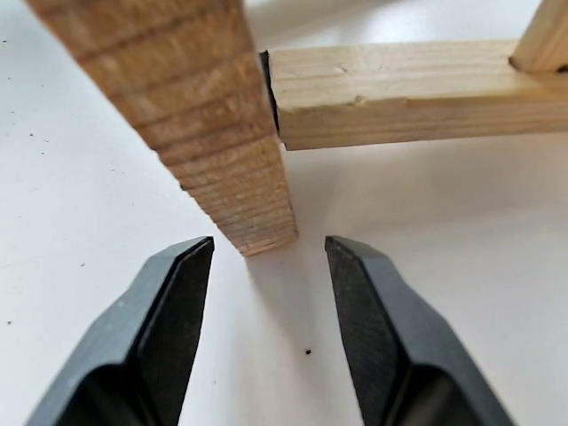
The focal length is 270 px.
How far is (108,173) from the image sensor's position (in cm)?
14.0

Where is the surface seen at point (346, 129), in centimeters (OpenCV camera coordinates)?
(2.6, -3.7, 10.0)

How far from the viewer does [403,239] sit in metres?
0.12

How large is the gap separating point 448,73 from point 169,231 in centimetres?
12.9

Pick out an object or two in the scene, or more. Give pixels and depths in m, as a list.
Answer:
- square bar [399,93]: 0.094 m

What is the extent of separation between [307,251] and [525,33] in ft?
0.37

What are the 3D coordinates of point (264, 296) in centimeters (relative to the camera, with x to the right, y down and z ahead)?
(-0.5, 2.8, 11.2)

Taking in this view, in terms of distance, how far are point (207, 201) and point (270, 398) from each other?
0.241ft

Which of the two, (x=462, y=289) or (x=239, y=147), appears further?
(x=462, y=289)

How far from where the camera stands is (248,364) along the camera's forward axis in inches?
4.00

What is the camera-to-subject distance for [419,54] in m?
0.10

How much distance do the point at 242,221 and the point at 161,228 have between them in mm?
52

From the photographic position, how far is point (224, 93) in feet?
0.17

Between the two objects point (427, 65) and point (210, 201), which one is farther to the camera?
point (427, 65)

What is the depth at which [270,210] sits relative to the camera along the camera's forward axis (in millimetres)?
90

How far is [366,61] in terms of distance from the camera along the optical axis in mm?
100

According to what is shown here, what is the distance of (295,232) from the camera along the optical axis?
11.4 cm
